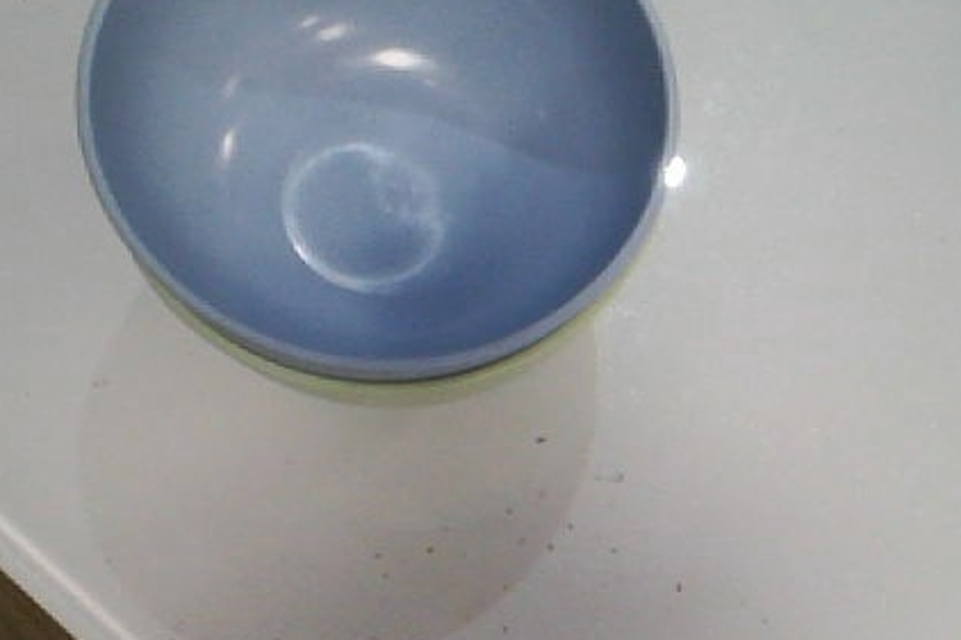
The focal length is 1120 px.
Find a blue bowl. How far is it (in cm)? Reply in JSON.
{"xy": [379, 135], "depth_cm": 32.1}
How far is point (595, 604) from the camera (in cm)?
29.3
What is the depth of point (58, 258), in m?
0.32
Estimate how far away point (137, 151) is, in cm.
26.8
